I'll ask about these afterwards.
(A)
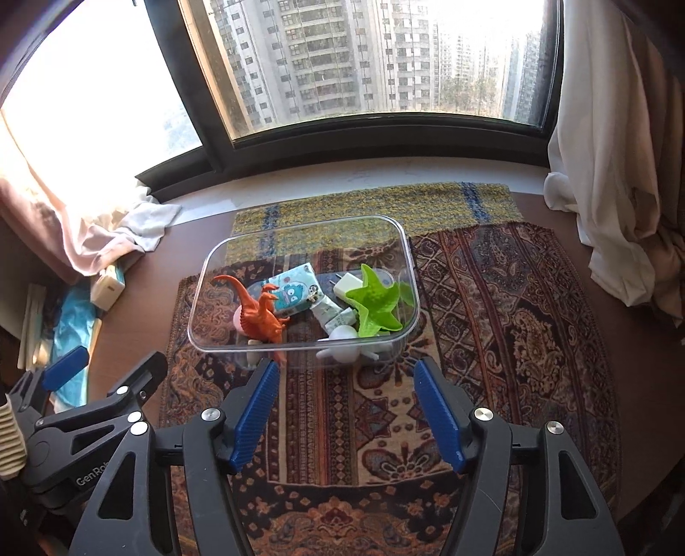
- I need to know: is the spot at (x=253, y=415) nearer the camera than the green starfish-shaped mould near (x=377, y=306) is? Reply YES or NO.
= YES
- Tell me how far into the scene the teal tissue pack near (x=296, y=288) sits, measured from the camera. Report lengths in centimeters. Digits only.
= 31.5
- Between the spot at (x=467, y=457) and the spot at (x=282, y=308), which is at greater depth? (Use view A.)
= spot at (x=282, y=308)
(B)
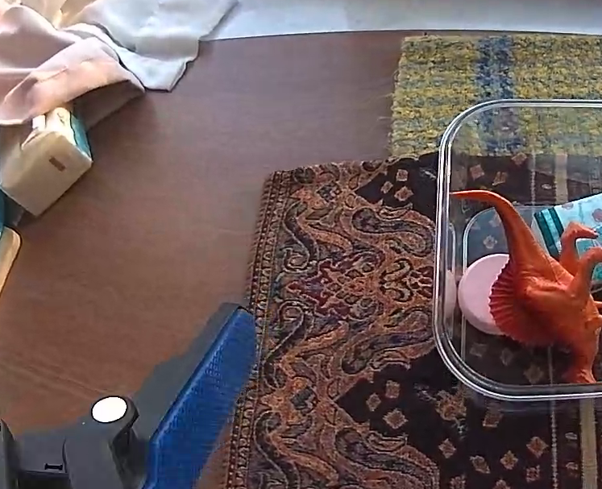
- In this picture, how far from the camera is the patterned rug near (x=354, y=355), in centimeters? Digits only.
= 28.8
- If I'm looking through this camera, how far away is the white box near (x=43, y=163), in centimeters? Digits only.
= 35.1
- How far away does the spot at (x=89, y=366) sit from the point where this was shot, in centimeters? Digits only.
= 31.3
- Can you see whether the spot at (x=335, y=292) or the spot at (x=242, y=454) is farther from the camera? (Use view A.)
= spot at (x=335, y=292)
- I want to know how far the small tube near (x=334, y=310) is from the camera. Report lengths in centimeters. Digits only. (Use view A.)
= 30.0
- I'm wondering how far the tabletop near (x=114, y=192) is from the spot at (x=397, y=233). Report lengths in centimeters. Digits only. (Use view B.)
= 22.3
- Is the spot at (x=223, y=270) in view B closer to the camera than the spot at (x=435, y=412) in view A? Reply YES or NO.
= NO
